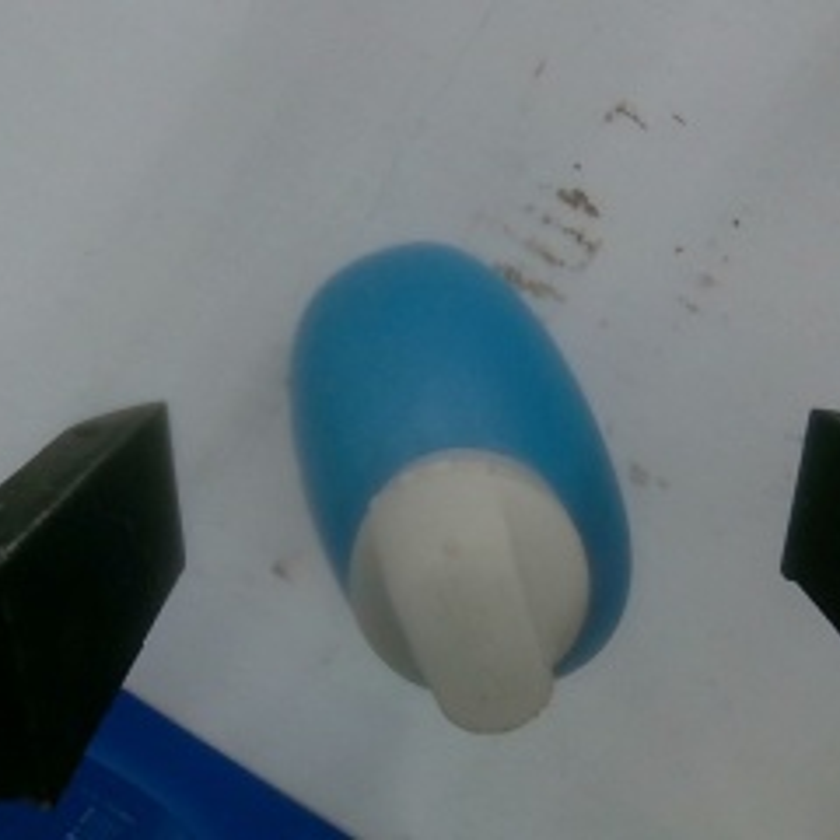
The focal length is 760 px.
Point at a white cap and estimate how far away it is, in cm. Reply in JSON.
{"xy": [470, 579], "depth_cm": 9.4}
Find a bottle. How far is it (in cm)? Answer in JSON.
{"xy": [460, 477], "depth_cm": 10.3}
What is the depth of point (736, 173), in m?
0.267
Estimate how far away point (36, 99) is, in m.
0.280
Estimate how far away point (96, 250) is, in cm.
28.9
